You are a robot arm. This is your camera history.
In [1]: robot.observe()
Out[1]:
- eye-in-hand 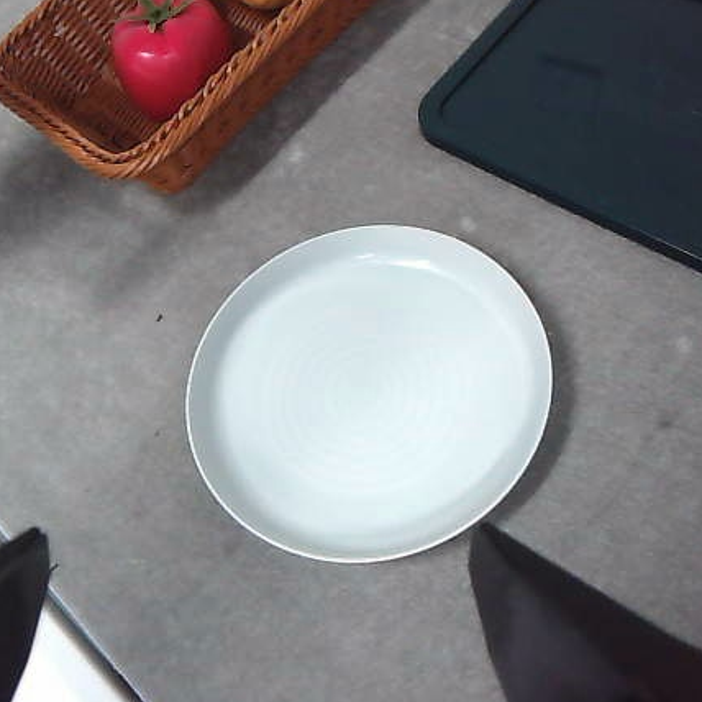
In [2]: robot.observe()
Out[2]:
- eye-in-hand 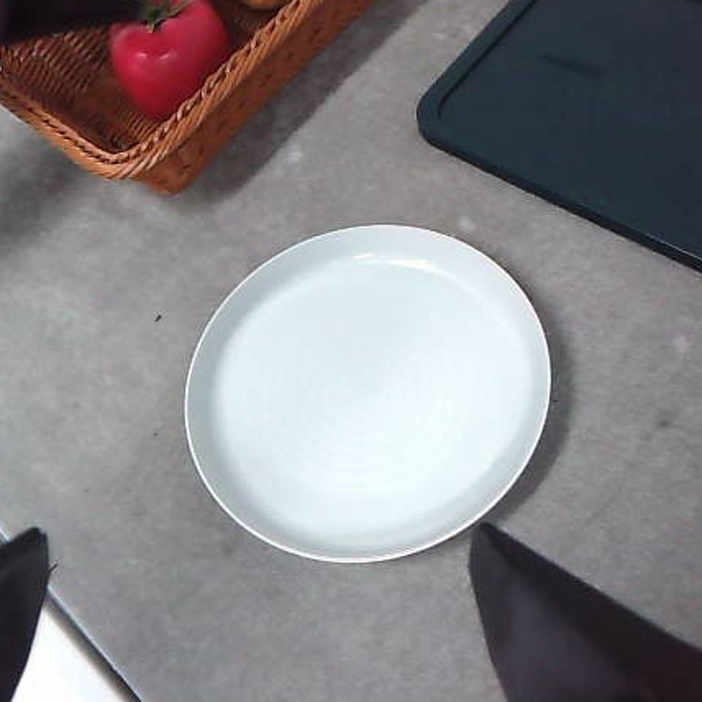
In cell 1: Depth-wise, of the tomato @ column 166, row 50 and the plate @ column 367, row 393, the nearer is the plate.
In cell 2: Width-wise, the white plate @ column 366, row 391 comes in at 185mm.
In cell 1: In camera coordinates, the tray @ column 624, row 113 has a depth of 403mm.
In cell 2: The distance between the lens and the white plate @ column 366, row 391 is 384mm.
